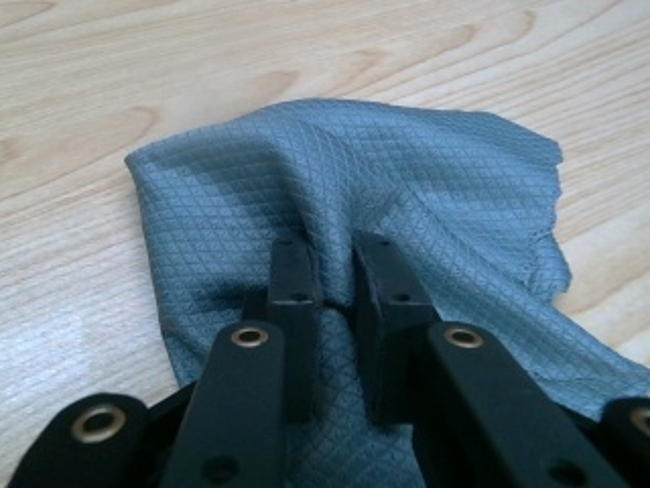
Question: How far off is the spot at pixel [122, 285] from whoever took this picture? In mm, please. Leave out the unit.
Answer: 109

Question: the depth at the cloth @ [344, 171]? In mm, please. Leave out the unit.
Answer: 100

Question: Need depth of the spot at pixel [96, 352] from the camera. In mm, please. Leave out the unit.
Answer: 100

